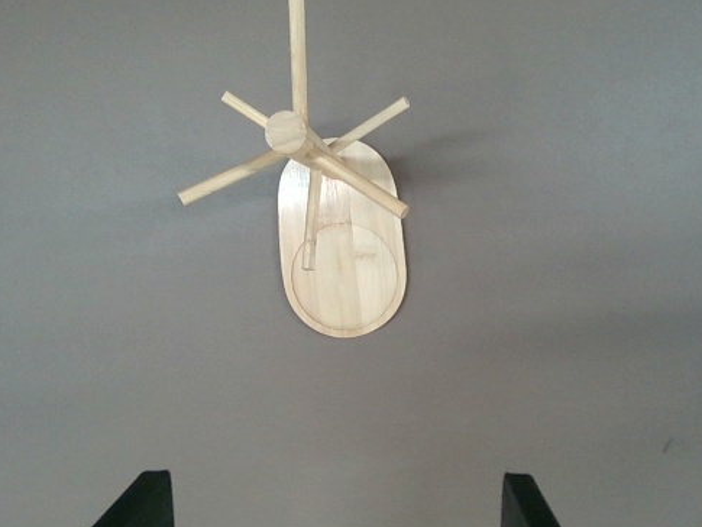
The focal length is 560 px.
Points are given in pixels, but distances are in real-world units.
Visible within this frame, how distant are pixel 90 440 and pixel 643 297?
665 mm

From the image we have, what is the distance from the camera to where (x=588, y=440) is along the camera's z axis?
2.067 feet

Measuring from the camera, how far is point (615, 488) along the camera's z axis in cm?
63.3

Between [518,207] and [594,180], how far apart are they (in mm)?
86

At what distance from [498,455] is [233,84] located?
0.51 metres

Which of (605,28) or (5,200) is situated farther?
(5,200)

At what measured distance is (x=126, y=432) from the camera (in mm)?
666

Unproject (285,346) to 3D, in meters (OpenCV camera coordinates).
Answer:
(-0.074, 0.096, 0.644)

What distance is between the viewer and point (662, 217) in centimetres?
60.4

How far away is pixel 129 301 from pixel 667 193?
0.61 m

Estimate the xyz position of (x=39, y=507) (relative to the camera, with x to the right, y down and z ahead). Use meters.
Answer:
(-0.382, 0.300, 0.683)

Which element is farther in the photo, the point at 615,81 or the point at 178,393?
the point at 178,393

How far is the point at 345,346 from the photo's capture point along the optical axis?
639 millimetres

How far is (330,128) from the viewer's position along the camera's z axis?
0.62m

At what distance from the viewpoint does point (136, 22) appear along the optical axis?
62.1cm

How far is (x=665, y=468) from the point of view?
627 millimetres
